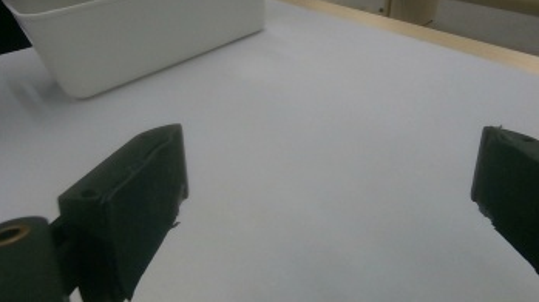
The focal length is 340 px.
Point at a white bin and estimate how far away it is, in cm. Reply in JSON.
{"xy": [113, 26], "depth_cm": 33.3}
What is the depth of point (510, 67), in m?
0.379
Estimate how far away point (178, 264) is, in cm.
20.1
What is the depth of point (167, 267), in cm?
20.0
